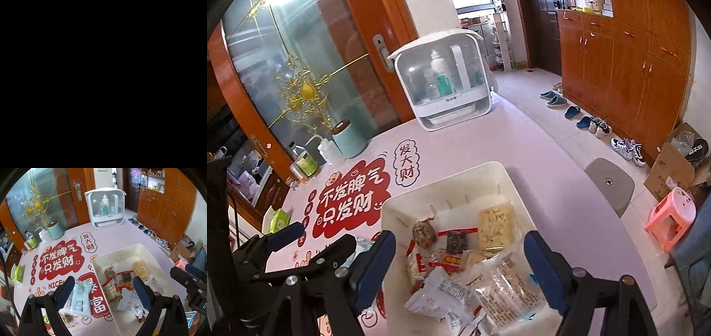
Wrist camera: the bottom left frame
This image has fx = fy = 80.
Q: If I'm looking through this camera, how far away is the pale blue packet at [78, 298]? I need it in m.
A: Roughly 0.261 metres.
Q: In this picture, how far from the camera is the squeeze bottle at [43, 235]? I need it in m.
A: Roughly 0.482 metres.
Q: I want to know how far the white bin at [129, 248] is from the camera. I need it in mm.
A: Roughly 345 millimetres.
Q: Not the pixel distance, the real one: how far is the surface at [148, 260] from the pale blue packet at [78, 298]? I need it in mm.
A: Roughly 335 millimetres.
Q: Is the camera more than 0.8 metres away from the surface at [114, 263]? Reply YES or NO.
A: NO.
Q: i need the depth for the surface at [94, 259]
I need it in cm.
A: Roughly 30.7 centimetres.
